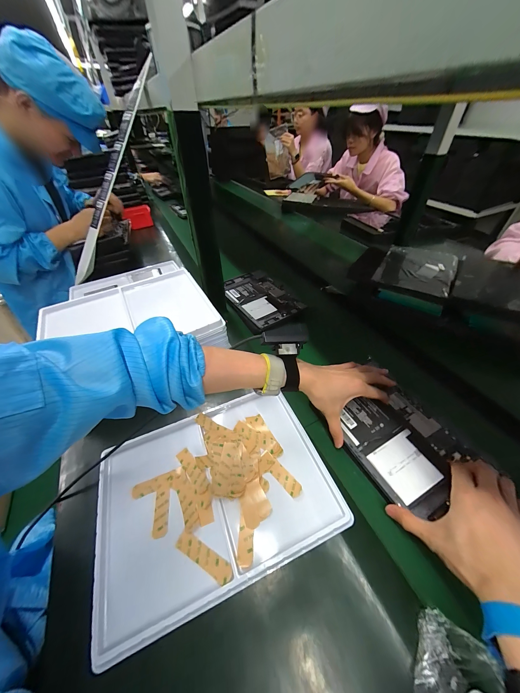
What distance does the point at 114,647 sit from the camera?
25.5 centimetres

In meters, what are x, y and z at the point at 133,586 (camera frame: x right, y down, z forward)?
(-0.152, 0.290, 0.291)

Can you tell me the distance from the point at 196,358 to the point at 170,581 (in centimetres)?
27.3

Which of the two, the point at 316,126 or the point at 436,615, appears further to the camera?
the point at 316,126

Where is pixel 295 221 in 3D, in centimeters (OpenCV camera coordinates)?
(19.6, -68.1, 131.8)

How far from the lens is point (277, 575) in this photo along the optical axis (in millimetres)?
295

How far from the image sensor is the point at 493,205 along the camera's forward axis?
5.608ft

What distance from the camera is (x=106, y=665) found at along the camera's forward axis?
250mm

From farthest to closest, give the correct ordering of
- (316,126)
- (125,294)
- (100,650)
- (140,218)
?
(316,126) > (140,218) > (125,294) > (100,650)

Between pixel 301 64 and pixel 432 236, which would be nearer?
pixel 301 64

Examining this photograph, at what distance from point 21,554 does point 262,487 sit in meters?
0.401

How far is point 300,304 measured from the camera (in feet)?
2.091

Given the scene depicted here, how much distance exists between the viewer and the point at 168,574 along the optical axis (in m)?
0.298

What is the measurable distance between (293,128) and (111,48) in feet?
3.328

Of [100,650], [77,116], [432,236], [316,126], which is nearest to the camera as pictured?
[100,650]

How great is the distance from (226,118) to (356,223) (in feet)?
4.264

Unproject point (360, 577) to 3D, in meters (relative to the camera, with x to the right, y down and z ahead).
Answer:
(0.121, 0.276, 0.289)

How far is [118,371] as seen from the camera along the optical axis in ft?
0.798

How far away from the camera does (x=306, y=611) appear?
0.275m

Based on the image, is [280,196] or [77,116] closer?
[77,116]

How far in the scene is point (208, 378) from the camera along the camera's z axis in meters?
0.309

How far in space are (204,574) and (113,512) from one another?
15.7cm

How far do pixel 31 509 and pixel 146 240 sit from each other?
1.090 metres
